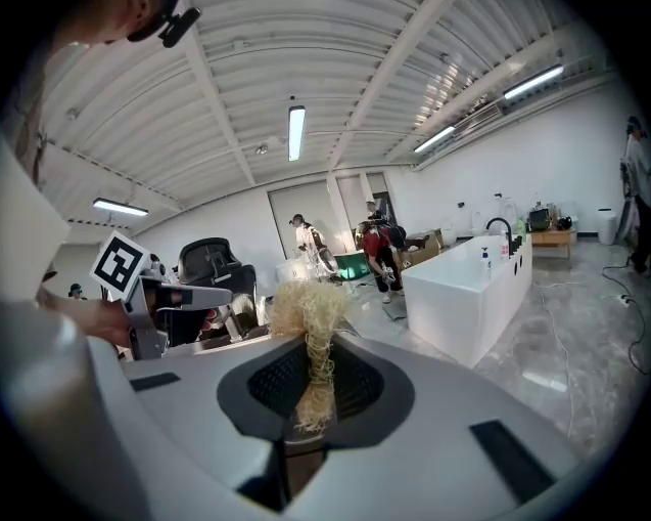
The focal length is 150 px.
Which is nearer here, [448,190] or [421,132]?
[421,132]

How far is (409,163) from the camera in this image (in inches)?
150.02

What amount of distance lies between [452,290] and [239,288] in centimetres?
123.5

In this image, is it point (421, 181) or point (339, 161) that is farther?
point (421, 181)

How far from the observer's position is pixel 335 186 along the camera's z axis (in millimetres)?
3695

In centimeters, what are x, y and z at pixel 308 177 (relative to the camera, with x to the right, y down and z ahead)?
(-42.8, -204.3, 350.5)

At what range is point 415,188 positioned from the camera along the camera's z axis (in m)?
4.079

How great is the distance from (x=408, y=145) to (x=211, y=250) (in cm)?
426.4

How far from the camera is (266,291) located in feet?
11.045

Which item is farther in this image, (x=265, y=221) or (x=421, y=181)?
(x=421, y=181)

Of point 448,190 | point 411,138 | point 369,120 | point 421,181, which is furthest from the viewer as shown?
point 421,181

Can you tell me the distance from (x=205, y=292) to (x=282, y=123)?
2.604 metres

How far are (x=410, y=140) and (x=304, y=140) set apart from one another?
2382mm

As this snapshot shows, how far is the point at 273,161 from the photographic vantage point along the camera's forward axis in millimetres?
2685

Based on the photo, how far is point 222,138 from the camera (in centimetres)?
158.8

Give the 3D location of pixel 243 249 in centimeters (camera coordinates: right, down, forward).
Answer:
(-183.8, -24.7, 322.0)

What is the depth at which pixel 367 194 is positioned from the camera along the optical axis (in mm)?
3907

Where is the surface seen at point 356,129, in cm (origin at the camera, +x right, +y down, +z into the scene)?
(52.2, -221.1, 210.2)

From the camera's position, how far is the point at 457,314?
74.9 cm

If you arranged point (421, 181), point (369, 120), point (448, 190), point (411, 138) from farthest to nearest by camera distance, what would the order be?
point (421, 181) → point (448, 190) → point (411, 138) → point (369, 120)

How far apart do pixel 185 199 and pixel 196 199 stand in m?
0.275

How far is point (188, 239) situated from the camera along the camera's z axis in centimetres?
285.0

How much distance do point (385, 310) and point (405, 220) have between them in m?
3.259
